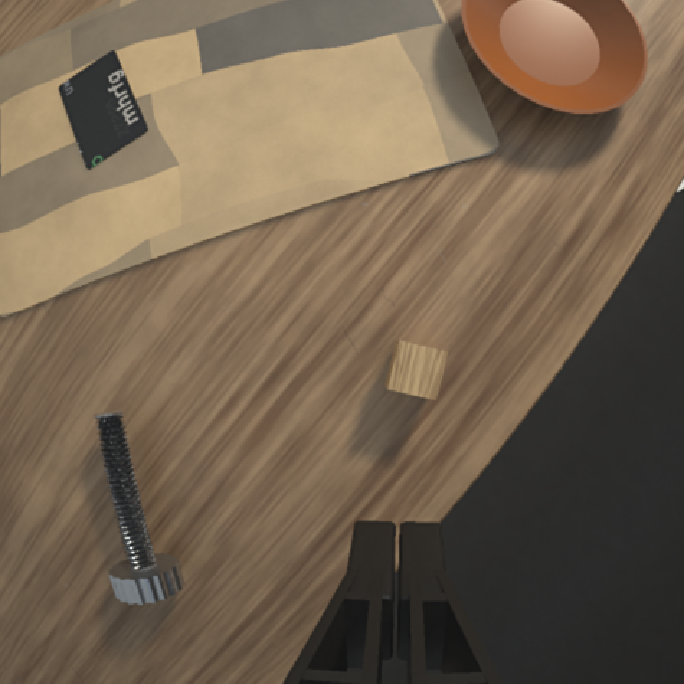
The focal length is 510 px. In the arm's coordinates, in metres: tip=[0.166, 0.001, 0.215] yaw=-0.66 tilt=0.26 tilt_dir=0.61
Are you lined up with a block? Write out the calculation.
Block: pixel (416, 370)
Spot straight below the gripper: (373, 429)
Offset right in the image ~ 0.023 m
Offset up in the image ~ 0.038 m
Image right, in the arm's axes = (cos(yaw), sin(yaw)) = (cos(-0.66), sin(-0.66)) = (0.790, -0.613)
Image up, in the arm's axes = (-sin(yaw), cos(yaw)) = (0.613, 0.790)
Move = offset right * image right + offset up * image up = 0.023 * (0.790, -0.613) + 0.038 * (0.613, 0.790) = (0.041, 0.016) m
Goal = tip + move = (0.166, 0.001) + (0.041, 0.016) = (0.207, 0.017) m
Distance to move = sqrt(0.041**2 + 0.016**2) = 0.044 m
Lined up (within 0.02 m)? 0.044 >= 0.02, so no
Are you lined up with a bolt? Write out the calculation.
Bolt: pixel (143, 566)
Spot straight below the gripper: (373, 429)
Offset right in the image ~ -0.143 m
Offset up in the image ~ -0.092 m
Image right, in the arm's axes = (cos(yaw), sin(yaw)) = (cos(-0.66), sin(-0.66)) = (0.790, -0.613)
Image up, in the arm's axes = (-sin(yaw), cos(yaw)) = (0.613, 0.790)
Move = offset right * image right + offset up * image up = -0.143 * (0.790, -0.613) + (-0.092) * (0.613, 0.790) = (-0.169, 0.015) m
Goal = tip + move = (0.166, 0.001) + (-0.169, 0.015) = (-0.003, 0.016) m
Distance to move = sqrt((-0.169)**2 + 0.015**2) = 0.170 m
Lined up (within 0.02 m)? 0.170 >= 0.02, so no
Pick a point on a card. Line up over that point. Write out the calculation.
Card: pixel (102, 110)
Spot straight below the gripper: (373, 429)
Offset right in the image ~ -0.205 m
Offset up in the image ~ 0.213 m
Image right, in the arm's axes = (cos(yaw), sin(yaw)) = (cos(-0.66), sin(-0.66)) = (0.790, -0.613)
Image up, in the arm's axes = (-sin(yaw), cos(yaw)) = (0.613, 0.790)
Move = offset right * image right + offset up * image up = -0.205 * (0.790, -0.613) + 0.213 * (0.613, 0.790) = (-0.031, 0.294) m
Goal = tip + move = (0.166, 0.001) + (-0.031, 0.294) = (0.135, 0.295) m
Distance to move = sqrt((-0.031)**2 + 0.294**2) = 0.296 m
Lined up to begin with (within 0.02 m)? 0.296 >= 0.02, so no
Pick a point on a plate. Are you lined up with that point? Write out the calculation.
Plate: pixel (555, 33)
Spot straight below the gripper: (373, 429)
Offset right in the image ~ 0.129 m
Offset up in the image ~ 0.286 m
Image right, in the arm's axes = (cos(yaw), sin(yaw)) = (cos(-0.66), sin(-0.66)) = (0.790, -0.613)
Image up, in the arm's axes = (-sin(yaw), cos(yaw)) = (0.613, 0.790)
Move = offset right * image right + offset up * image up = 0.129 * (0.790, -0.613) + 0.286 * (0.613, 0.790) = (0.277, 0.147) m
Goal = tip + move = (0.166, 0.001) + (0.277, 0.147) = (0.443, 0.148) m
Distance to move = sqrt(0.277**2 + 0.147**2) = 0.314 m
Lined up (within 0.02 m)? 0.314 >= 0.02, so no
